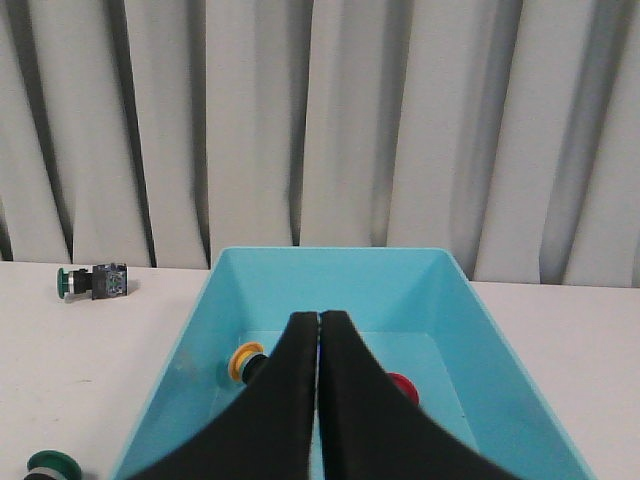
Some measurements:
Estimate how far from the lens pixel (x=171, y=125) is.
62.3 centimeters
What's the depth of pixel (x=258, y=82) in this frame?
58.3 centimeters
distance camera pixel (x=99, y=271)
60.7 centimeters
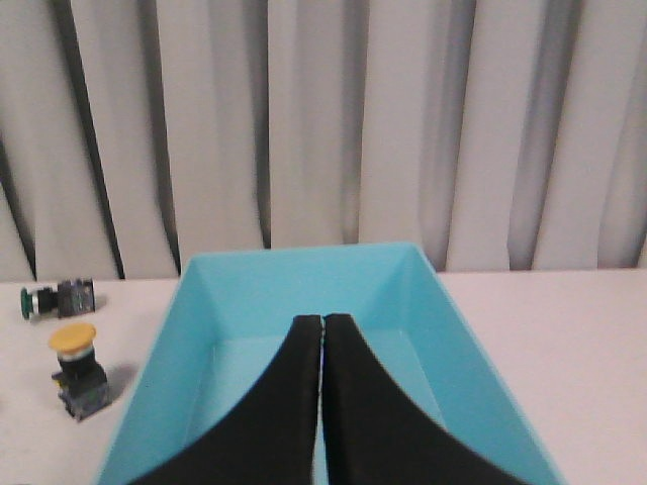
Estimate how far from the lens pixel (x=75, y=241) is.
67.3 centimeters
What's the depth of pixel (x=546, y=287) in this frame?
64.5 centimeters
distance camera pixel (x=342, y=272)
52.3 centimeters
